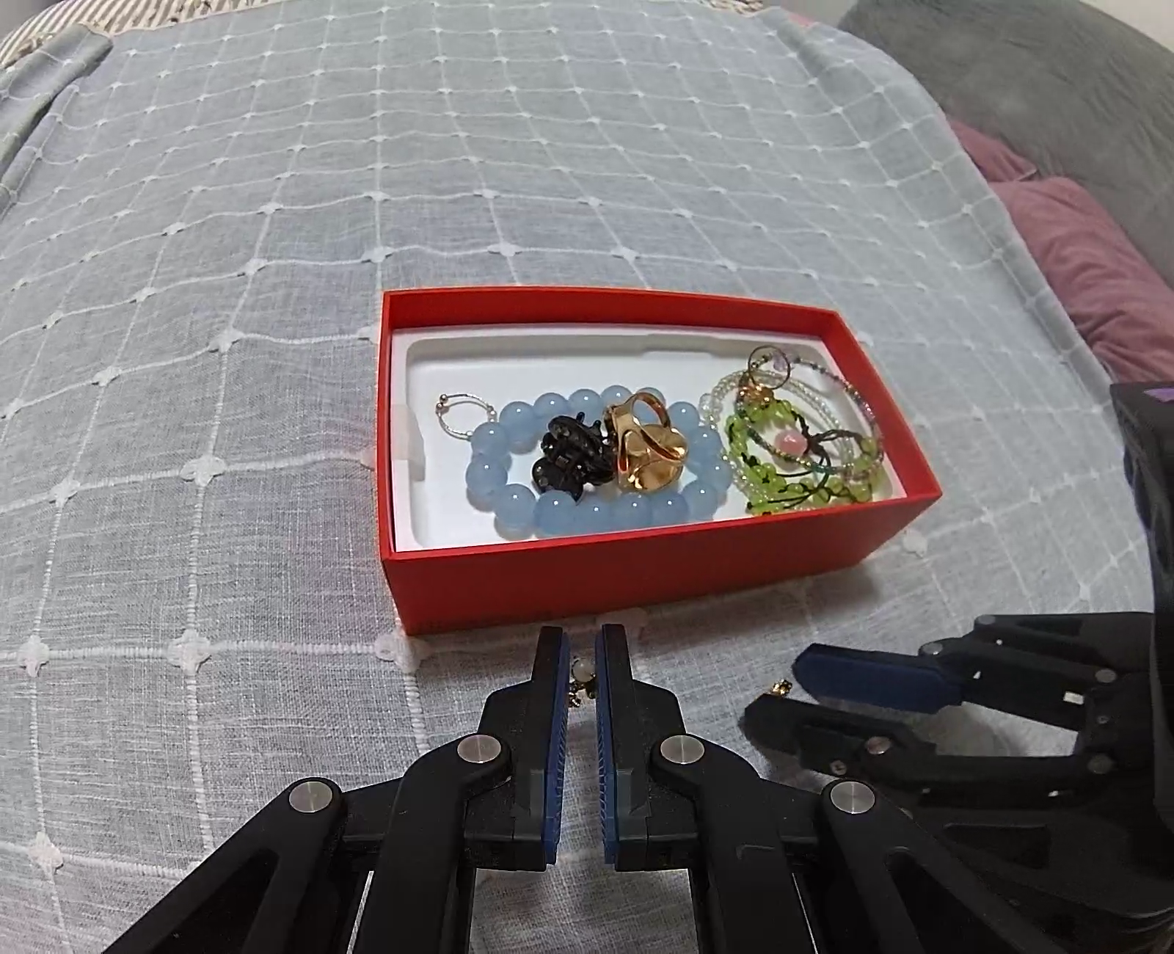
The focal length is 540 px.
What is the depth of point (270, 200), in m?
0.280
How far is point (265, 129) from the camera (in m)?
0.364
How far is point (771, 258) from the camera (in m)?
0.347
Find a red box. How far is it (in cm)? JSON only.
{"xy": [624, 573], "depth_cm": 14.6}
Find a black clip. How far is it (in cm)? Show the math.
Location: (569, 459)
Endpoints: (540, 447), (616, 467)
Span in the image = √((616 − 540)² + (467 − 447)²) = 79 px
Actual span ≈ 2.2 cm
Distance = focal length × actual span ÷ span in the image = 540 × 2.2 ÷ 79 = 15.0 cm
